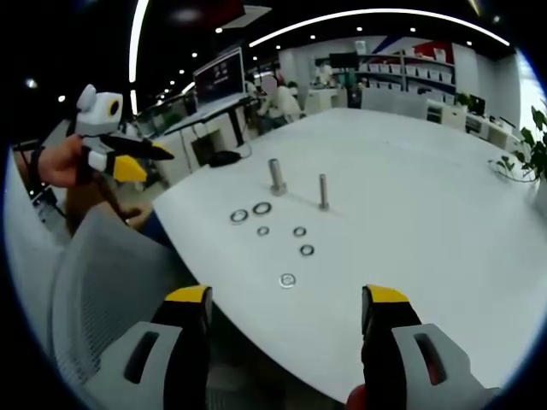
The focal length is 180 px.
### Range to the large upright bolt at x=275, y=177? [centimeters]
Estimated at 33.2 cm.

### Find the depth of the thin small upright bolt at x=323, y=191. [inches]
About 10.8 in.

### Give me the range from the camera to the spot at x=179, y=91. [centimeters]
About 355.4 cm.

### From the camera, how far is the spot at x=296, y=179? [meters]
That's 0.383 m.

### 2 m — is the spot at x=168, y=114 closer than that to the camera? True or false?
false

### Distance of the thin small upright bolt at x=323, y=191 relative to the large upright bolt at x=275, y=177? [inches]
approx 3.9 in

